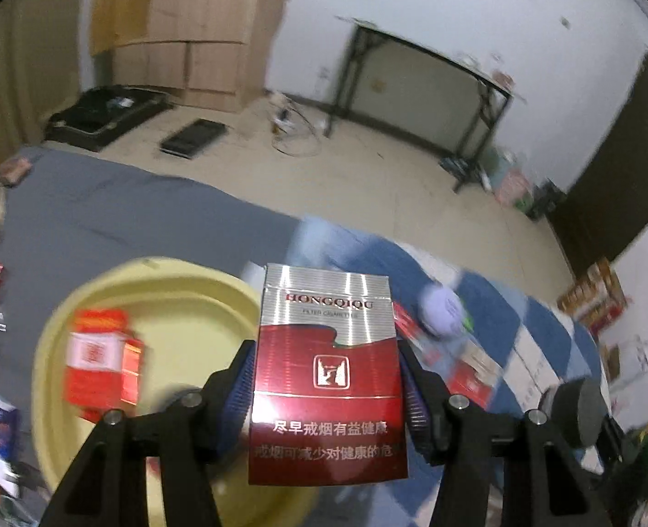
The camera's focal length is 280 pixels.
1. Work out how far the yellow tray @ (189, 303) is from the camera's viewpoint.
Around 24.8 centimeters.
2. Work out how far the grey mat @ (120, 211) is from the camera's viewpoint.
Around 29.9 centimeters.
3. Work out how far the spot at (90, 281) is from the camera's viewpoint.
Around 24.1 centimeters.
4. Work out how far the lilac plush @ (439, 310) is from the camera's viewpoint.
Around 28.5 centimeters.
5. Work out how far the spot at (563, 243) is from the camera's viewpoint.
Around 161.5 centimeters.
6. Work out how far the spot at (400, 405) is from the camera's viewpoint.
Around 9.3 centimeters.
